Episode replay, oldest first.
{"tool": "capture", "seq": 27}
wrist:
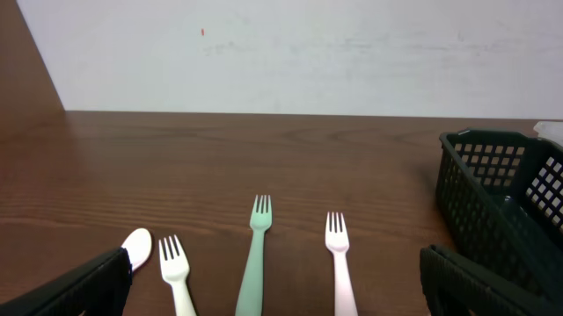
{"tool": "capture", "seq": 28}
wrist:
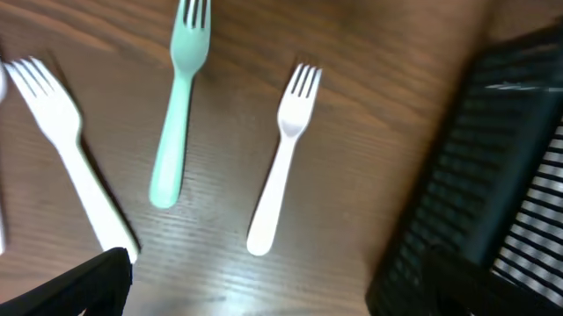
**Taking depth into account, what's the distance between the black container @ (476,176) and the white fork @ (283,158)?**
Roughly 14 cm

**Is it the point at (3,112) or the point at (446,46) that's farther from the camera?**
The point at (446,46)

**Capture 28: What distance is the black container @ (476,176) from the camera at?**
Roughly 21 cm

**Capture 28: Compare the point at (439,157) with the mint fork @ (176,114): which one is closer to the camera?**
The mint fork @ (176,114)

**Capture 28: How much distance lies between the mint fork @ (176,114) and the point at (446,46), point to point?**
Roughly 23 cm

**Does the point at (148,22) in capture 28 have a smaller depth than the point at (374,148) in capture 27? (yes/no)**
Yes

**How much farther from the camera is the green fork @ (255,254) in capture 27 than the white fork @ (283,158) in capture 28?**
7 cm

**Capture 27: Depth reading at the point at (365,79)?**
Roughly 57 cm

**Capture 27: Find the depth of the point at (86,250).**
Roughly 31 cm

